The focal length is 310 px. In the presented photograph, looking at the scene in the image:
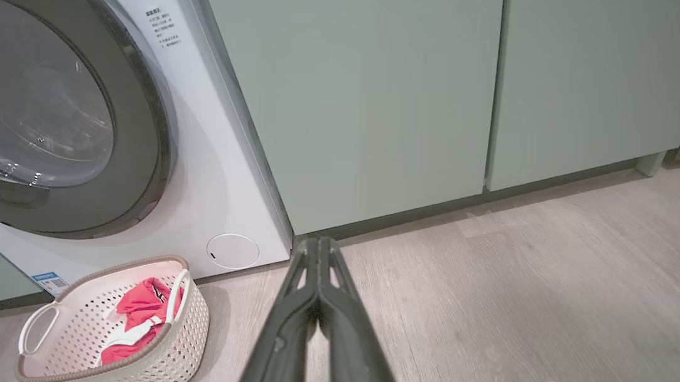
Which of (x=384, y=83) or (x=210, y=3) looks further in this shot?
(x=384, y=83)

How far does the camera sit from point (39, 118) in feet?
1.67

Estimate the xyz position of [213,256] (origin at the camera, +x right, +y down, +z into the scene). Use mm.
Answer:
(-297, 154, 691)

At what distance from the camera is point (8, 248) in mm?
608

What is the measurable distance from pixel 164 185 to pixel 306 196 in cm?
26.9

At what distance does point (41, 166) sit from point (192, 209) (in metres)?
0.29

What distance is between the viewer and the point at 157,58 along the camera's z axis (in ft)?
1.50

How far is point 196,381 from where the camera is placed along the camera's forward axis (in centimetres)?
53.8

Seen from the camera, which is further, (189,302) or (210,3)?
(189,302)

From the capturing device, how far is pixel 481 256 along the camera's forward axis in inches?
26.73

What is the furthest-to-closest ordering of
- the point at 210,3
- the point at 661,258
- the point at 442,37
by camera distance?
the point at 661,258 → the point at 442,37 → the point at 210,3

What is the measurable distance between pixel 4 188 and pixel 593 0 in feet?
3.49

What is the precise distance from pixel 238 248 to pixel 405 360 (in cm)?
42.1

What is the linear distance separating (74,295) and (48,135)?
338 mm

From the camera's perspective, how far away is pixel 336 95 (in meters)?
0.54

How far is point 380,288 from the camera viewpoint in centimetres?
65.3

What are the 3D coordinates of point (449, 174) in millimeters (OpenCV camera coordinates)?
(229, -33, 668)

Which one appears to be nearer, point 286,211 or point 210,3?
point 210,3

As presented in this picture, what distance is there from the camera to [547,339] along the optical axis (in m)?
0.51

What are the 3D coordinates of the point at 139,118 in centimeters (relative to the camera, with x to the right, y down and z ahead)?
(-31.2, -11.4, 46.7)

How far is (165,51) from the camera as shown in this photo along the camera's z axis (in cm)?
45.4

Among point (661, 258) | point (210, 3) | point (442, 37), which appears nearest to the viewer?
point (210, 3)

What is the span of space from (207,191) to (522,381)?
2.074ft
